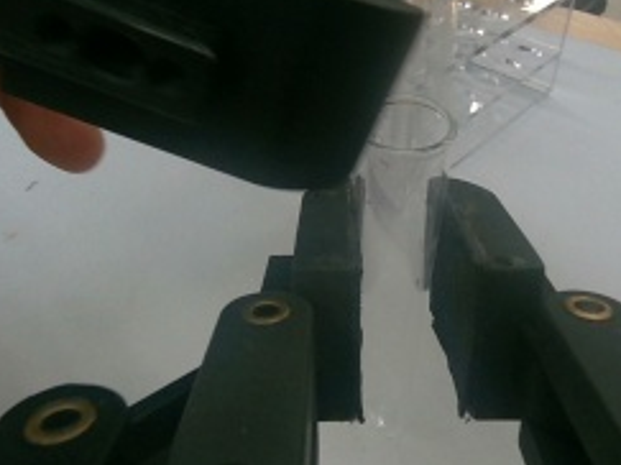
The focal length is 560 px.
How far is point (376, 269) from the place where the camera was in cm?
9.1

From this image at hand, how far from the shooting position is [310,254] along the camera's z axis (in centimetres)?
8.0

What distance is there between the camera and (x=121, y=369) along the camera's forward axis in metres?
0.23

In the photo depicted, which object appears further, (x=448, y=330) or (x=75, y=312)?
(x=75, y=312)

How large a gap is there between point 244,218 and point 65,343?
100mm

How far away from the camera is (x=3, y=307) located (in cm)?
25.7

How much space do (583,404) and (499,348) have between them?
0.02m

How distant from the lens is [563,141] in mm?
318

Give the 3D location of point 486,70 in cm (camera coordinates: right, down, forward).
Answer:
(10.1, -9.3, 31.0)

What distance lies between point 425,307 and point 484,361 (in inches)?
0.69

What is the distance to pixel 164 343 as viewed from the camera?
23.6cm

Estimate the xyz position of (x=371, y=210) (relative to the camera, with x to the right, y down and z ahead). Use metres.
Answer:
(0.010, -0.003, 0.088)

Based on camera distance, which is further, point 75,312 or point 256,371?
point 75,312

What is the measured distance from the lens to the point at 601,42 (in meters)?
0.45

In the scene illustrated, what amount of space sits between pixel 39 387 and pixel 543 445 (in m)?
0.21

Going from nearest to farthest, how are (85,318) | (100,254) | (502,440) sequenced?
(502,440), (85,318), (100,254)

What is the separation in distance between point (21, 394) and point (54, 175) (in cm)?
14.6

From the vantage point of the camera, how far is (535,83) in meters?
0.35

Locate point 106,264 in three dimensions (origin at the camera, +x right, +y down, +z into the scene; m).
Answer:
(-0.097, 0.015, 0.273)

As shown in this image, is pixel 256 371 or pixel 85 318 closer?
pixel 256 371

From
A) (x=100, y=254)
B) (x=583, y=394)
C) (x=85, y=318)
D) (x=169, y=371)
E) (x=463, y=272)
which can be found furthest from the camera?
(x=100, y=254)

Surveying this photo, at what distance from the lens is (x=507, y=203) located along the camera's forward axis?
0.924 feet

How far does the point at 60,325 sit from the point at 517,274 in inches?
8.79
